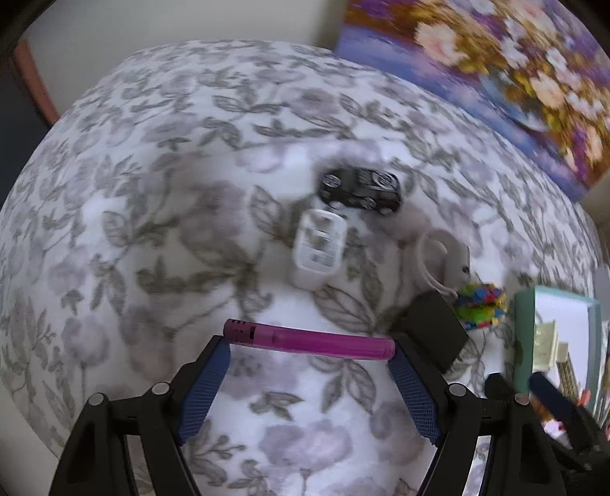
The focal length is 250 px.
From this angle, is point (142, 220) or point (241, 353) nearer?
point (241, 353)

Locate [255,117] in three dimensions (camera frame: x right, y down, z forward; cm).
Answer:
(-5.4, -14.3, 24.0)

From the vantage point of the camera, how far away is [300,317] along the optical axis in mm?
168

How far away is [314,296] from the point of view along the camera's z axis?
175mm

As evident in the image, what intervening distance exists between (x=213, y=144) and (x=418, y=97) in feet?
0.969

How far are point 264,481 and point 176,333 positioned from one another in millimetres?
130

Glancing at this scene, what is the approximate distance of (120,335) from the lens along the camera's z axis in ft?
0.480

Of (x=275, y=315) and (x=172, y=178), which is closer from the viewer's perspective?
(x=275, y=315)

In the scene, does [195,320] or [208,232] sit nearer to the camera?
[195,320]

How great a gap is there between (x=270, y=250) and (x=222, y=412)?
125 millimetres

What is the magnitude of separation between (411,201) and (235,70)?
30.1 cm

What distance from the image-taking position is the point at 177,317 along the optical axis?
15.8 centimetres

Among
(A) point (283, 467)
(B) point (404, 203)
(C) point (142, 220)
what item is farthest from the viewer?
(B) point (404, 203)

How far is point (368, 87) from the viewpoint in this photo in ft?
0.935

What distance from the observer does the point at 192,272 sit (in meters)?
0.172

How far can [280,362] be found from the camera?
0.508 feet

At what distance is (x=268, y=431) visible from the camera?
135 mm

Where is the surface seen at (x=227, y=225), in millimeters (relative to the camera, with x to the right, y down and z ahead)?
(-61, -18, 188)

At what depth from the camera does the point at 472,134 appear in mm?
279

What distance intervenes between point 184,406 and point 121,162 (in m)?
0.268

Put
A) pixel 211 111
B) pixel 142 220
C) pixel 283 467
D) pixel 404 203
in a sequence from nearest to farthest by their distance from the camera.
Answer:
1. pixel 283 467
2. pixel 142 220
3. pixel 404 203
4. pixel 211 111

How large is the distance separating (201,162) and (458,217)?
254mm

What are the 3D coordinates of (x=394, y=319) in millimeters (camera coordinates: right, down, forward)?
(68, 53, 173)
